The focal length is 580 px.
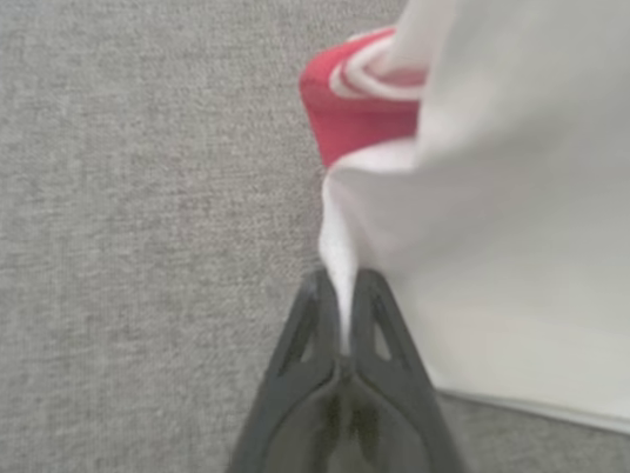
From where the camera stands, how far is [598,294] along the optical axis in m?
0.10

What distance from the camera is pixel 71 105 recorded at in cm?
12.3

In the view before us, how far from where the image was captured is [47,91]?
12.5 cm

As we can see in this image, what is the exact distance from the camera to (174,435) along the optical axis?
0.09 metres

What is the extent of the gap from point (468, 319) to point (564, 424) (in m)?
0.03

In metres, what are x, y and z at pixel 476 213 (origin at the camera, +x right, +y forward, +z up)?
(0.028, 0.096, 0.004)

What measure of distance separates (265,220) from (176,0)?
6.9 centimetres

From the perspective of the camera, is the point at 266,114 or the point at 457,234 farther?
the point at 266,114

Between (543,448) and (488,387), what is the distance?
13mm

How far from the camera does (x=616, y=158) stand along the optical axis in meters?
0.09

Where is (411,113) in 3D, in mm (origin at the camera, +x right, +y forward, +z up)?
(16, 91, 20)

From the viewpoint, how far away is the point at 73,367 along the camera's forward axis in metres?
0.10

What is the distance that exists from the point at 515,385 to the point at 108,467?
0.223 feet

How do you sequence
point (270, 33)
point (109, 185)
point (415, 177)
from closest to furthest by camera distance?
1. point (415, 177)
2. point (109, 185)
3. point (270, 33)

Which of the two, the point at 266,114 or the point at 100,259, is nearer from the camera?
the point at 100,259

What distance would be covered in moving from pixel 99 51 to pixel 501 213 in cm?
9.6

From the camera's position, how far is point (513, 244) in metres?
0.10

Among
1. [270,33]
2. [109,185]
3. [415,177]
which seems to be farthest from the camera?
[270,33]

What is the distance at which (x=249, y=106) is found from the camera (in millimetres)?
126

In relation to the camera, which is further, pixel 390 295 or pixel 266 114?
pixel 266 114

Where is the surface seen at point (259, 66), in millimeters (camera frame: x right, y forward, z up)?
(-13, 133, 39)

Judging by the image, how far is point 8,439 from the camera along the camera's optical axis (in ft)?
0.29

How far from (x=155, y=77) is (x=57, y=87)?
0.02 metres
